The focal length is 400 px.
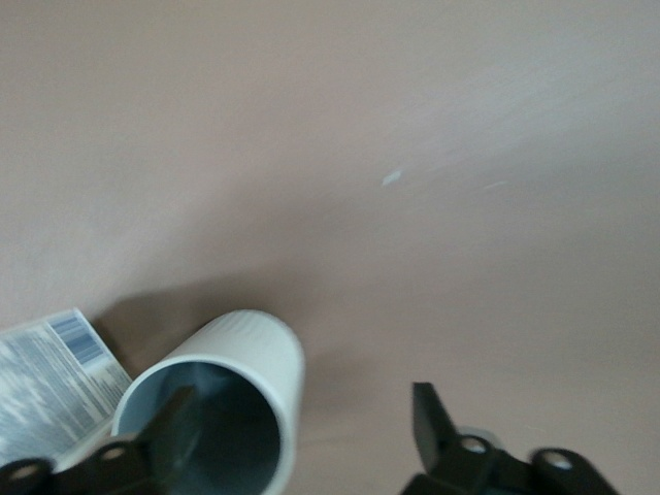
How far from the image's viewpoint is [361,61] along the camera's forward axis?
25.2 cm

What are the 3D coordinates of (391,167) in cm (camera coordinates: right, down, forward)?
(3.8, -5.2, 25.7)

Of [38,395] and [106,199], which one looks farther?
[106,199]

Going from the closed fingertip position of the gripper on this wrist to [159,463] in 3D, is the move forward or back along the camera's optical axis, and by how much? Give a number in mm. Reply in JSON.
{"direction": "back", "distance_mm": 47}

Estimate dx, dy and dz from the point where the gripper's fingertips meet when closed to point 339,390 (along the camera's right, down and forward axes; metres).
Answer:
(0.016, 0.036, 0.106)

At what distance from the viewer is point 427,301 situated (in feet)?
0.862

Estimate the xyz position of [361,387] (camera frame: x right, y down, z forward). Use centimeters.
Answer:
(1.9, 9.3, 26.9)

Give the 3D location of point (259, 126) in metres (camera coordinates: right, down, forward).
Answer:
(-0.047, -0.079, 0.257)

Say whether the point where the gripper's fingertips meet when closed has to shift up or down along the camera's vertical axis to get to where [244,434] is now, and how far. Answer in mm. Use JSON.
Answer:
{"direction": "down", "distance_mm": 50}

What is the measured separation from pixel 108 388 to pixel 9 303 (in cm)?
10.7

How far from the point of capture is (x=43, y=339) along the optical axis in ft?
0.726

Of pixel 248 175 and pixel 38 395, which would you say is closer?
pixel 38 395

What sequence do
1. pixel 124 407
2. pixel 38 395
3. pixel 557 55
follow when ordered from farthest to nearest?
1. pixel 557 55
2. pixel 38 395
3. pixel 124 407

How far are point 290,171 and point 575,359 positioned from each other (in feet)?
0.740

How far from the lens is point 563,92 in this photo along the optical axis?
24.9cm

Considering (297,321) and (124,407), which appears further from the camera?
(297,321)

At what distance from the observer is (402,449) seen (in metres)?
0.271

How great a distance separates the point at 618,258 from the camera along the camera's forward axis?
25.6 cm

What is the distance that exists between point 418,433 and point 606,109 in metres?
0.235

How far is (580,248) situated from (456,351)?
10.4 centimetres

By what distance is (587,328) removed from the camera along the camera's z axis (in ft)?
0.854

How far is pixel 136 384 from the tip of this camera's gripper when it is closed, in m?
0.076

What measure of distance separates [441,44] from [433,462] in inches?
9.32

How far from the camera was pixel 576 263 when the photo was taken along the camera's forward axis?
0.257 m

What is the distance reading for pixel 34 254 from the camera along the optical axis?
270mm

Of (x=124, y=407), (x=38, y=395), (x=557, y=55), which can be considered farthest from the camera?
(x=557, y=55)

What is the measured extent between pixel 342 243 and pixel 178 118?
135mm
